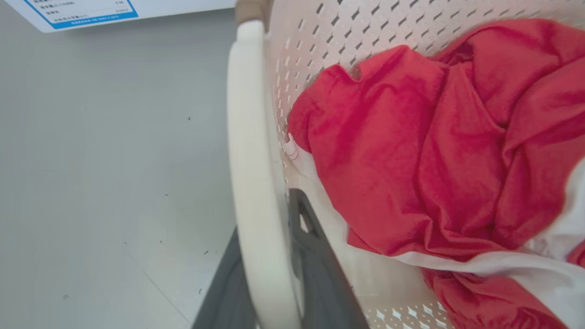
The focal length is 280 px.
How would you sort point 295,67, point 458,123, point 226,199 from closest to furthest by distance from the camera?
point 295,67 < point 458,123 < point 226,199

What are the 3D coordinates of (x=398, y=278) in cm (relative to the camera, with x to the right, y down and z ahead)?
(7.6, 8.2, 20.1)

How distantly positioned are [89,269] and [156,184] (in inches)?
3.02

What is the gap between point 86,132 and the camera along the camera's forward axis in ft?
0.637

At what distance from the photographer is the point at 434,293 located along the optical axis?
0.178 meters

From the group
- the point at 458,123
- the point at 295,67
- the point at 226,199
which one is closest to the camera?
the point at 295,67

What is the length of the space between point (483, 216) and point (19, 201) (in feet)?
1.040

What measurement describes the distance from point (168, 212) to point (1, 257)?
125 millimetres

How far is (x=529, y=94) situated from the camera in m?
0.161

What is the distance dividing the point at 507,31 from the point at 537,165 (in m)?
0.090

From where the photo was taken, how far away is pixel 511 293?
5.52 inches

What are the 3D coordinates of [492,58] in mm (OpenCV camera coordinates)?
(129, -68, 174)

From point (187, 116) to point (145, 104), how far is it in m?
0.033

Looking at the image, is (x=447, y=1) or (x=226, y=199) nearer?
(x=447, y=1)

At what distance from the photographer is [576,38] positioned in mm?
161

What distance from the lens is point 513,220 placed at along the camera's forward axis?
16.2 cm

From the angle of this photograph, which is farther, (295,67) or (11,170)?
(11,170)

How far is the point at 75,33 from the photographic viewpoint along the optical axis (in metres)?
0.196

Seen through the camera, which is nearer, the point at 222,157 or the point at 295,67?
the point at 295,67

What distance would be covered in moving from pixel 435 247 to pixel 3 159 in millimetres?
311

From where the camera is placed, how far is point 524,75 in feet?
0.540

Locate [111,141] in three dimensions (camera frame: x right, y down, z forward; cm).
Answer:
(-13.4, -1.7, 19.6)

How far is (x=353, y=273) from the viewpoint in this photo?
20.2 cm
